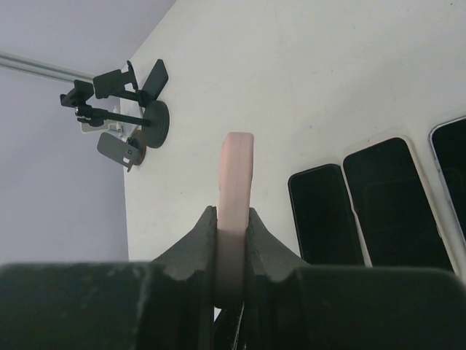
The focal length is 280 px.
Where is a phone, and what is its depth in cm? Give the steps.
Location: (236, 168)
Edge pixels: (229, 305), (238, 133)
Apparent size = √((238 − 229)² + (305 − 133)²) = 172 px
Physical size ≈ 7.2 cm
Depth = focal length × physical size ÷ apparent size = 280 × 7.2 ÷ 172 = 11.7 cm
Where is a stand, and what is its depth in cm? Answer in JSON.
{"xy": [135, 98], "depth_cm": 69.1}
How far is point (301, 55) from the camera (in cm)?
38.0
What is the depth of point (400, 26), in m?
0.29
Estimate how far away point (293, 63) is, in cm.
39.0
